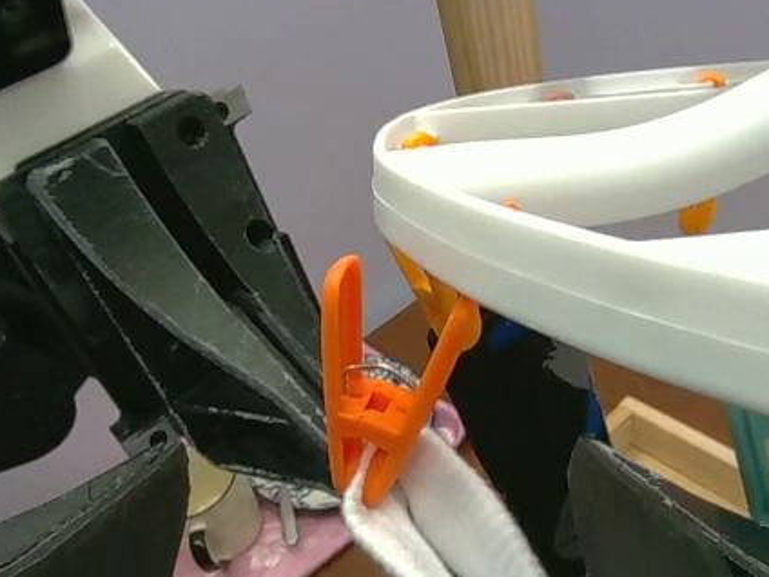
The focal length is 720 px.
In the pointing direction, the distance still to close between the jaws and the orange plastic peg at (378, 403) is 1.0 cm.
